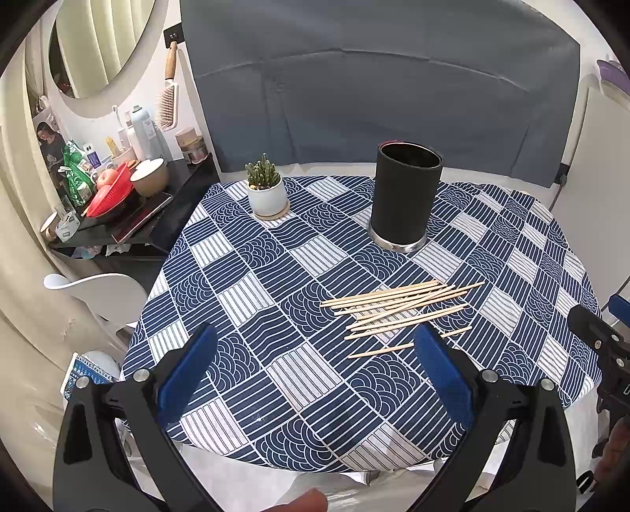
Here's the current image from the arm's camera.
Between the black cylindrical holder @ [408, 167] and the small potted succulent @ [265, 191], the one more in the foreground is the black cylindrical holder.
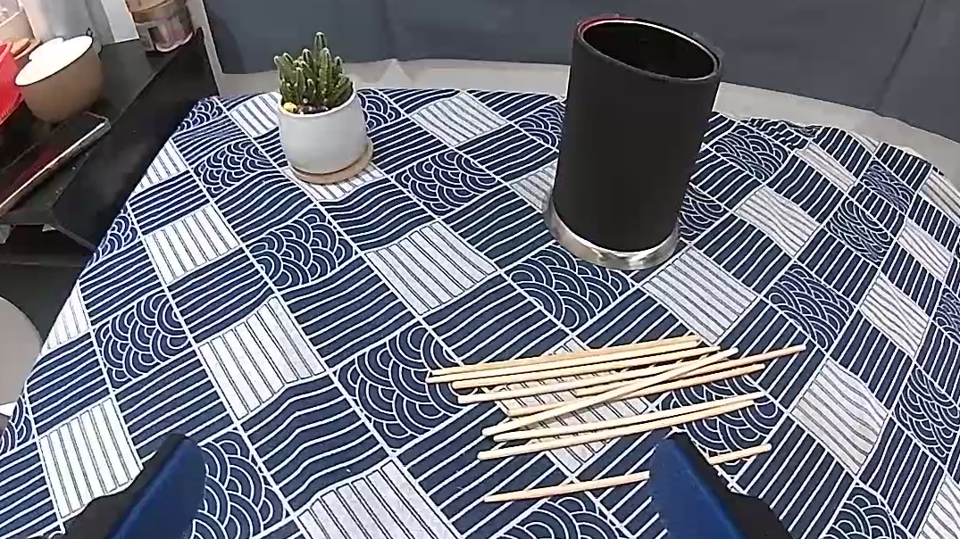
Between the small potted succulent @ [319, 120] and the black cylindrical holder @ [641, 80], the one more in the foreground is the black cylindrical holder.
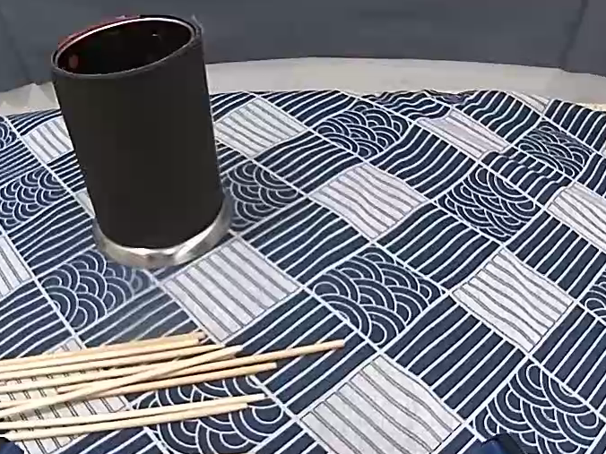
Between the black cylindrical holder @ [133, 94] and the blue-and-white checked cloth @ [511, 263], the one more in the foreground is the black cylindrical holder.
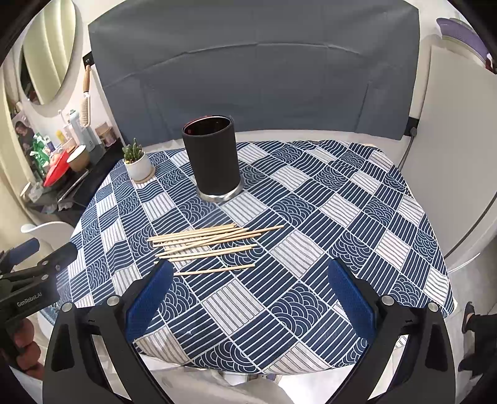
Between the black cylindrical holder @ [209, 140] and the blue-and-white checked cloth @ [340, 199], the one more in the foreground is the black cylindrical holder.
